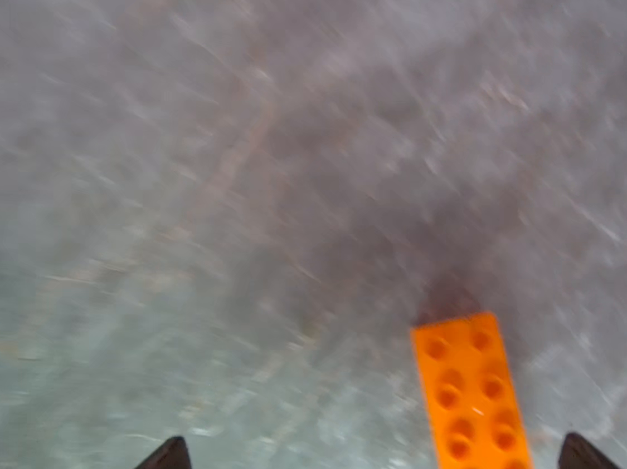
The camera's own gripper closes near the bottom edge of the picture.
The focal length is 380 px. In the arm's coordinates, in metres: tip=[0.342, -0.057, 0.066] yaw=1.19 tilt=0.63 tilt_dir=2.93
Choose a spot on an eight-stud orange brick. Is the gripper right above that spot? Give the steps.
Eight-stud orange brick: at (476, 424)
Going straight down, the gripper lands at: (382, 399)
Offset right in the image ~ 0.036 m
Offset up in the image ~ -0.003 m
Image right, in the arm's axes = (cos(yaw), sin(yaw)) = (cos(1.19), sin(1.19)) = (0.372, 0.928)
Image up, in the arm's axes = (-sin(yaw), cos(yaw)) = (-0.928, 0.372)
Move = offset right * image right + offset up * image up = 0.036 * (0.372, 0.928) + (-0.003) * (-0.928, 0.372) = (0.016, 0.032) m
Target = tip + move = (0.342, -0.057) + (0.016, 0.032) = (0.358, -0.025) m
Length of the move = sqrt(0.016**2 + 0.032**2) = 0.036 m
Lined up (within 0.02 m)? 0.036 >= 0.02, so no
